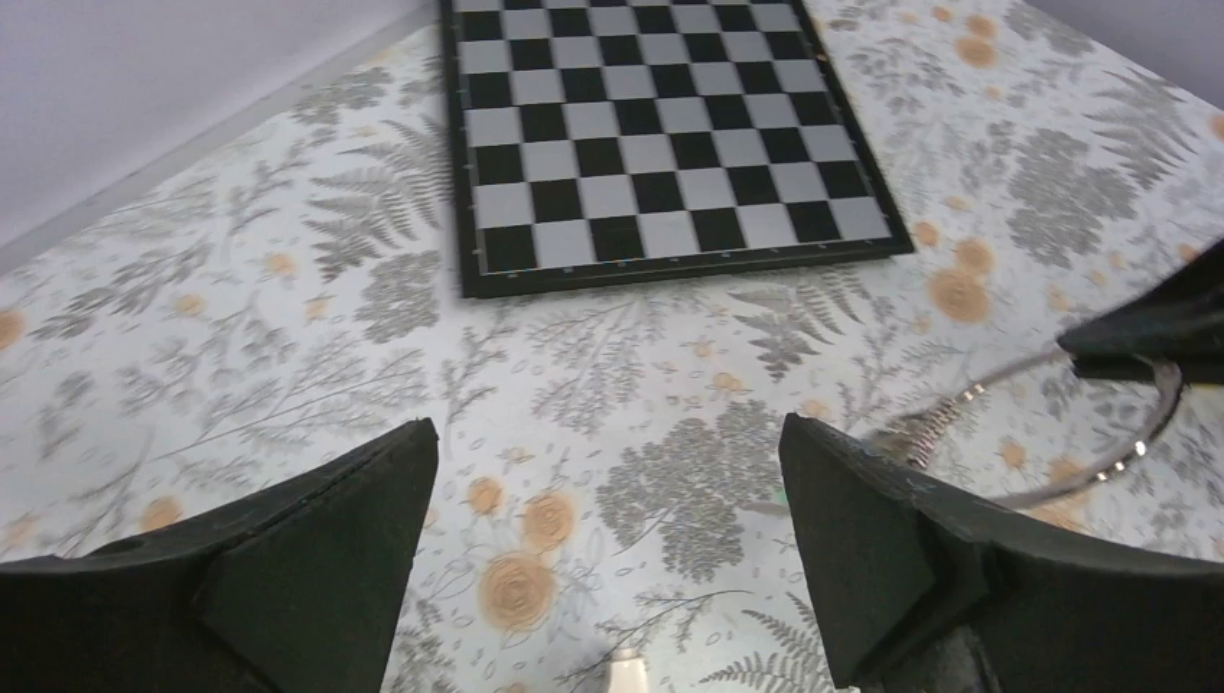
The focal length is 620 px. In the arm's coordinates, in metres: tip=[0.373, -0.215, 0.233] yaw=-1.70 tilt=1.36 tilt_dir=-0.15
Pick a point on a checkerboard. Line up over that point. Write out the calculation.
Checkerboard: pixel (664, 159)
Spot straight below the gripper: (574, 571)
Error right in the image ≈ 0.055 m
Error up in the image ≈ 0.280 m
Image right, in the arm's axes = (cos(yaw), sin(yaw)) = (cos(-1.70), sin(-1.70)) = (-0.129, -0.992)
Image up, in the arm's axes = (-sin(yaw), cos(yaw)) = (0.992, -0.129)
Move = error right * image right + error up * image up = 0.055 * (-0.129, -0.992) + 0.280 * (0.992, -0.129) = (0.271, -0.091) m
New position = tip + move = (0.373, -0.215) + (0.271, -0.091) = (0.644, -0.306) m
Length of the move = sqrt(0.271^2 + (-0.091)^2) = 0.286 m
Lined up already (within 0.02 m)? 0.286 >= 0.02, so no
